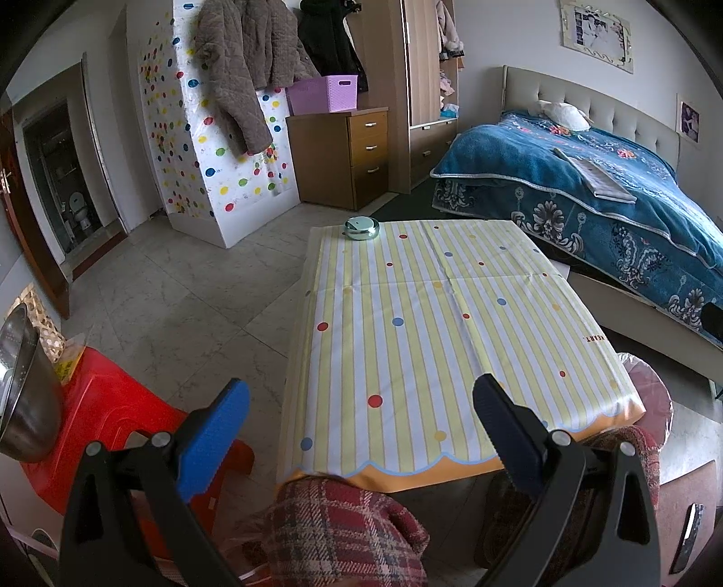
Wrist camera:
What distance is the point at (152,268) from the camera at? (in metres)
Roughly 1.365 metres.
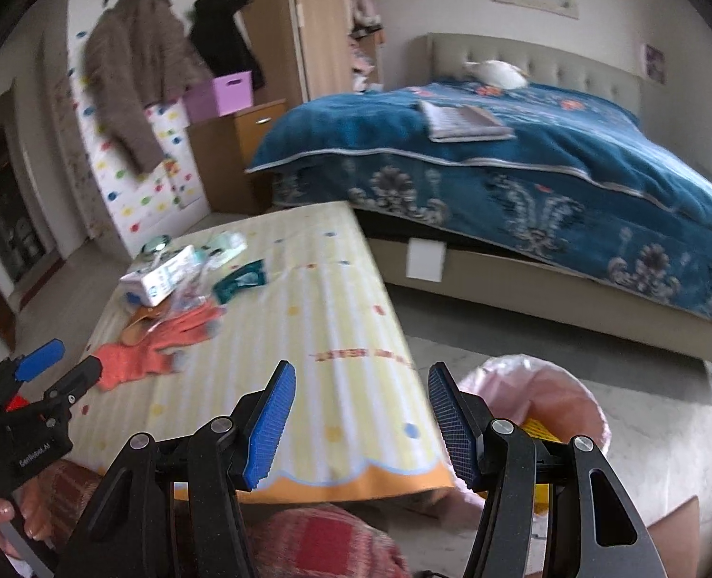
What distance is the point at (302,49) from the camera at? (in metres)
Roughly 1.173 metres.
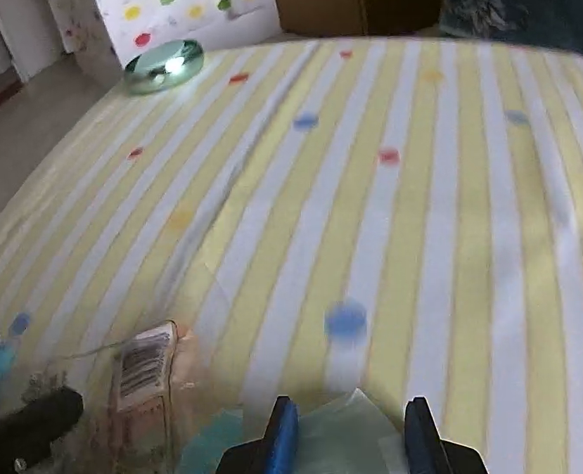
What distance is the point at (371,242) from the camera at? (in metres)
Roughly 0.170 metres.
